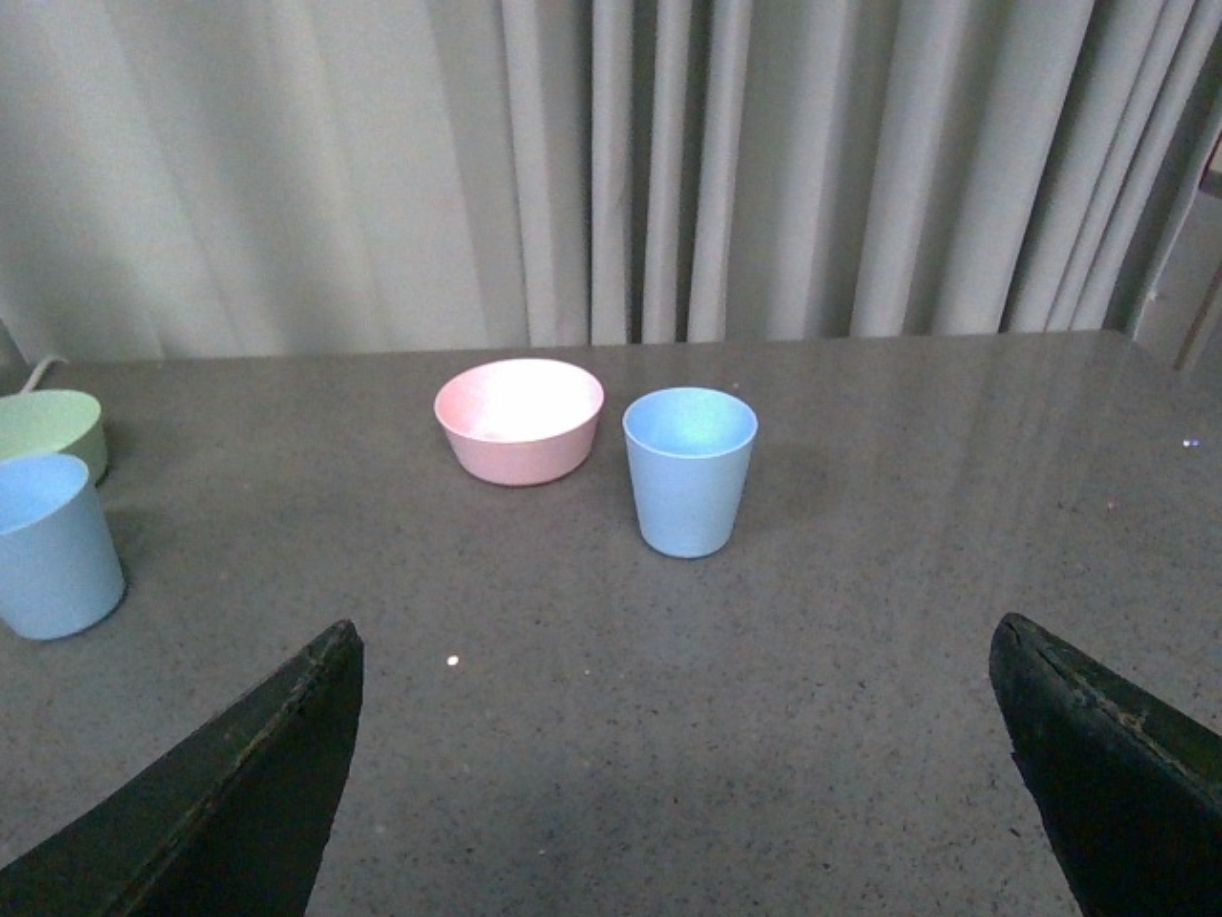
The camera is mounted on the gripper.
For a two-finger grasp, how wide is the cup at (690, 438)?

6.4 centimetres

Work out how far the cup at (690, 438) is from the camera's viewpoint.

47.0 centimetres

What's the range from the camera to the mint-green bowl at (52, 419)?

56.1 centimetres

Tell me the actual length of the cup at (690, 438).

10.2 centimetres

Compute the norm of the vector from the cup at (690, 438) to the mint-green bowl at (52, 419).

47.4 centimetres

